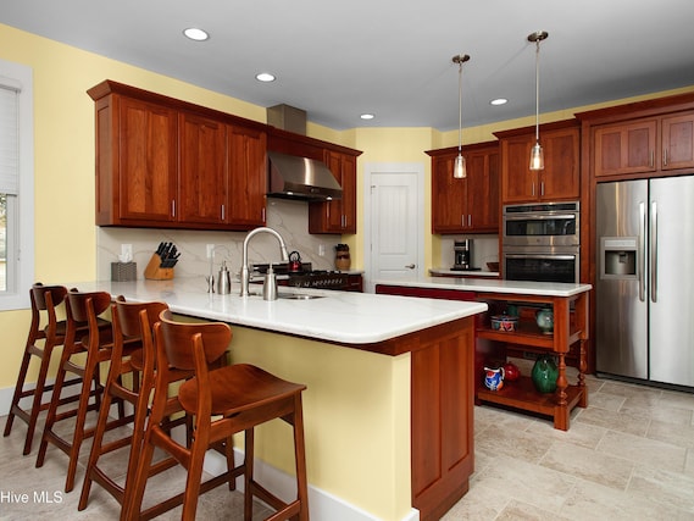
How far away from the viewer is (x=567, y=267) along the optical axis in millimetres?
4135

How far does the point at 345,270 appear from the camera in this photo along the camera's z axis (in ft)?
18.1

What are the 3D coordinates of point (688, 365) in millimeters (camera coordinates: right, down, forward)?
(2737, 842, 3414)

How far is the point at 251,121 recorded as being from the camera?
4.00 metres

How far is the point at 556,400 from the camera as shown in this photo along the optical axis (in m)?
2.78

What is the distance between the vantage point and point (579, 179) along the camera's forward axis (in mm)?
4105

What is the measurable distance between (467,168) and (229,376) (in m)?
4.42

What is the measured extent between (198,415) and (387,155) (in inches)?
187

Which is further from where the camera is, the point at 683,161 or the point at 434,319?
the point at 683,161

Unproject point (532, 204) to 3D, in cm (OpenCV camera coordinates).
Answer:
(193, -58, 442)

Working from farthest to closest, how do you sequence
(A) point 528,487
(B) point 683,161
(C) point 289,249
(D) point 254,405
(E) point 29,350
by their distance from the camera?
(C) point 289,249 → (B) point 683,161 → (E) point 29,350 → (A) point 528,487 → (D) point 254,405

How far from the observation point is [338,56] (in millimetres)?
3416

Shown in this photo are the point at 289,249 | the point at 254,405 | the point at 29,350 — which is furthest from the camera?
the point at 289,249

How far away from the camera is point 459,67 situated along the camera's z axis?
3.64m

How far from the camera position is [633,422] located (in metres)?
2.80

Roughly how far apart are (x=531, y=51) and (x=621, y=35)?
1.95 ft

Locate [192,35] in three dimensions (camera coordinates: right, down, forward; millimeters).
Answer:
(-1127, -1631, 3048)

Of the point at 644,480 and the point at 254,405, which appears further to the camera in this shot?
the point at 644,480

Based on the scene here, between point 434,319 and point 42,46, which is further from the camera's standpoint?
point 42,46

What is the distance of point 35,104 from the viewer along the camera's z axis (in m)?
3.00

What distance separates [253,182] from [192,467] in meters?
3.20

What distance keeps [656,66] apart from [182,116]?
4.01 meters

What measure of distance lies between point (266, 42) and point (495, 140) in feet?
9.91
